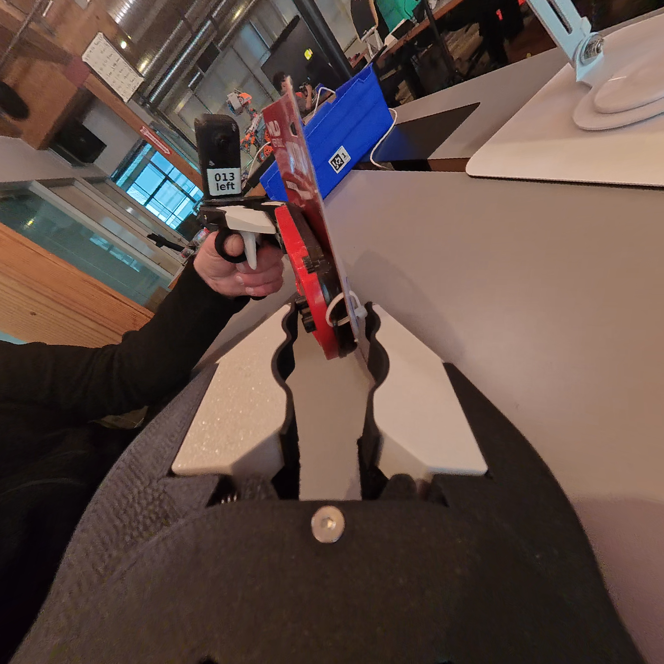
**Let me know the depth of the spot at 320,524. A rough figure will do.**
~5 cm.

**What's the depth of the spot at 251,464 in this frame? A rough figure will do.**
~6 cm.

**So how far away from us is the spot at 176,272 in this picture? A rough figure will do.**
~480 cm.

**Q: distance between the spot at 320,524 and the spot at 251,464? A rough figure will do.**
~2 cm.

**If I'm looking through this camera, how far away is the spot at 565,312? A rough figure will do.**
~15 cm.

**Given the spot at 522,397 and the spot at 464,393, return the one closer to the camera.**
The spot at 464,393.

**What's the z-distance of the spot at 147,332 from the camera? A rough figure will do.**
~42 cm.

